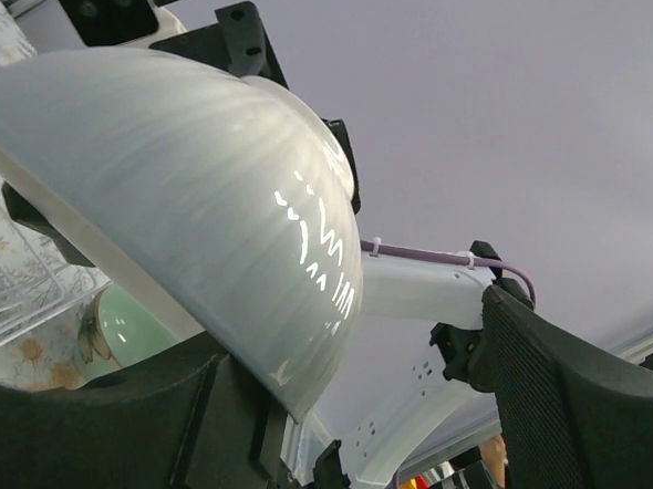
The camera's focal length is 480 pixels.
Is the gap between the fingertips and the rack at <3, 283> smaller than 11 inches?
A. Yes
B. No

B.

